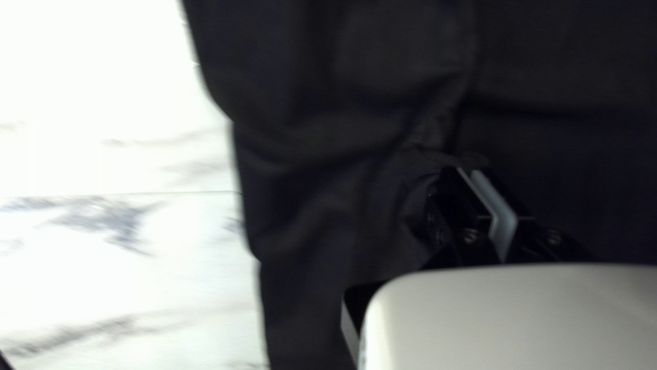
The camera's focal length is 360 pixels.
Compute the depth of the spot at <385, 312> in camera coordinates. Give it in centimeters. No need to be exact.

7 cm

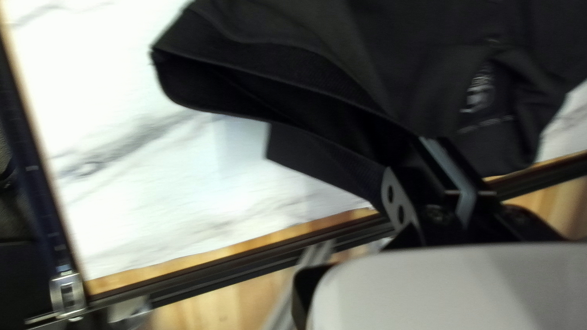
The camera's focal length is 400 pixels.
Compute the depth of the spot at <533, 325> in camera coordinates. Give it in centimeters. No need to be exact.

7 cm

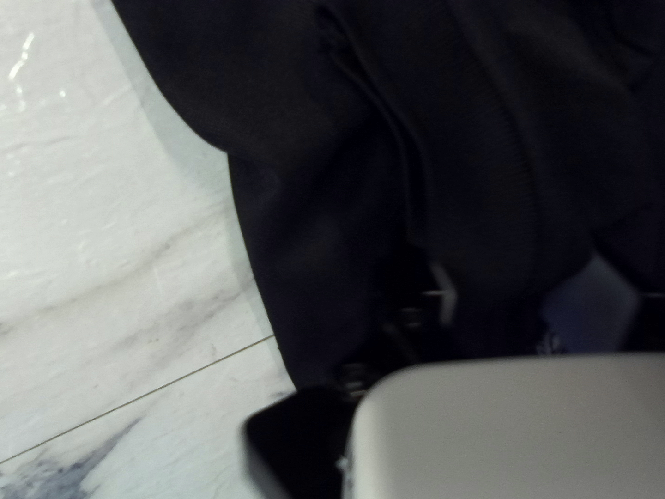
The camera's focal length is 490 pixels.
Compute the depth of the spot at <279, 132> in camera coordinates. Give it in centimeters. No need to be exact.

12 cm

